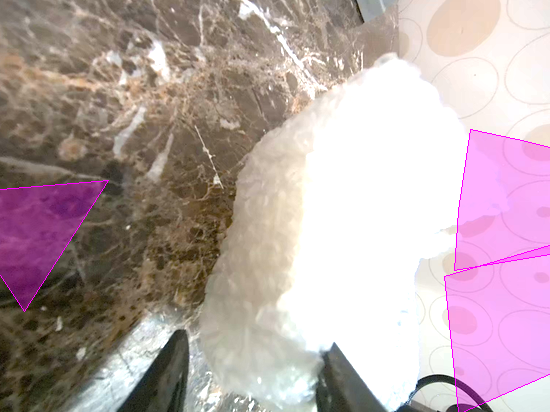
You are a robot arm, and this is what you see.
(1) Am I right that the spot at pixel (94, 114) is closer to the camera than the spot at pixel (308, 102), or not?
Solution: Yes.
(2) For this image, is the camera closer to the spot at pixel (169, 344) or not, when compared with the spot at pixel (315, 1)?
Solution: Yes.
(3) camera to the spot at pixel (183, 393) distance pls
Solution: 0.085m.
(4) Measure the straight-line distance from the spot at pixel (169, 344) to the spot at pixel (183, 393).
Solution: 0.019m.
